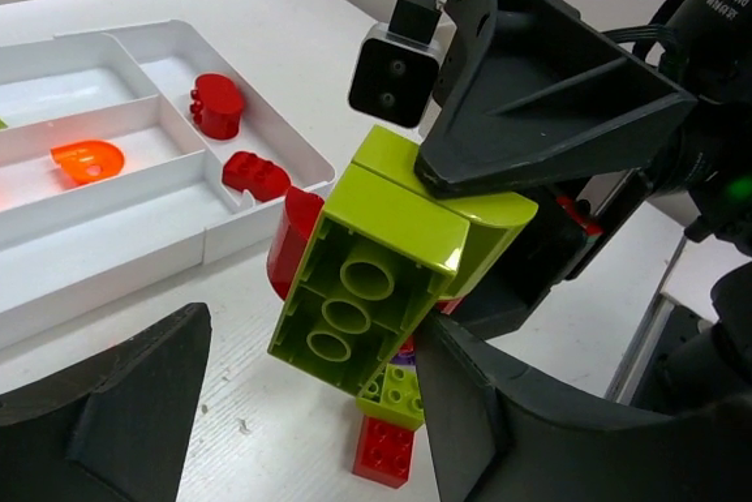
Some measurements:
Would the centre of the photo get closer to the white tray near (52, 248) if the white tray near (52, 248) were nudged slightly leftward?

no

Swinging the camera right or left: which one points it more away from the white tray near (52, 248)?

right

